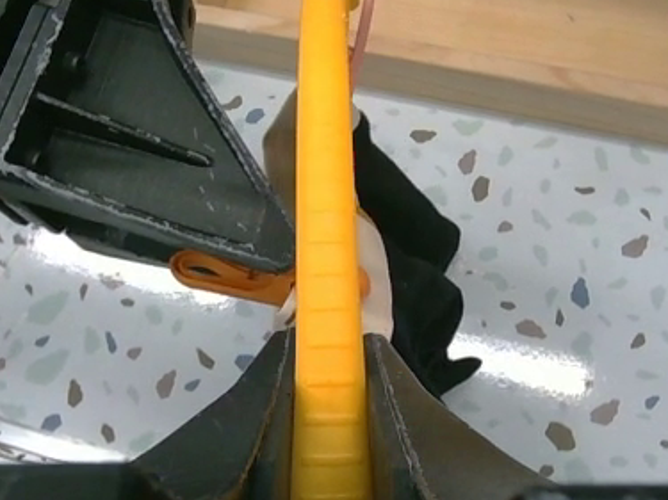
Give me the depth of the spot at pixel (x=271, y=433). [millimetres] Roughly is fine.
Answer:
About 90 mm.
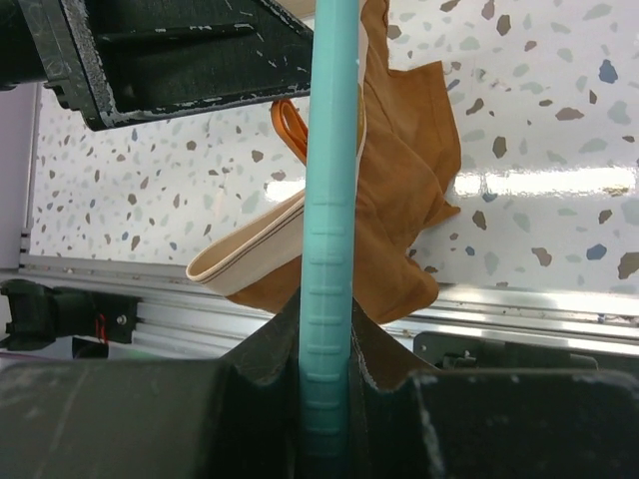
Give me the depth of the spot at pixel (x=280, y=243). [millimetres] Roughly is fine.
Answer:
About 176 mm.
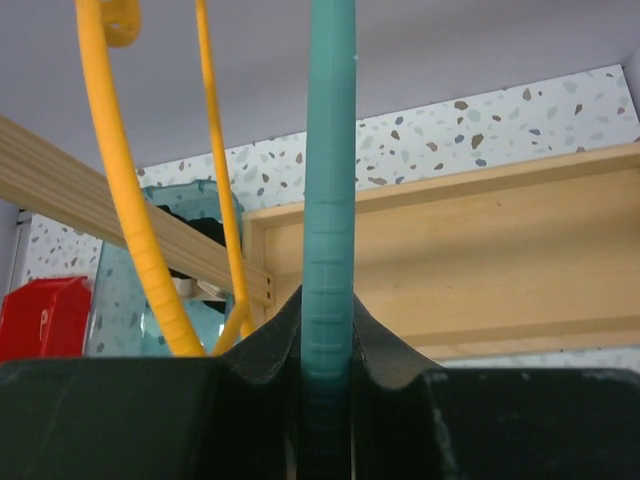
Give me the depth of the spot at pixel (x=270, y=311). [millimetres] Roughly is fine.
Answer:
About 603 mm.
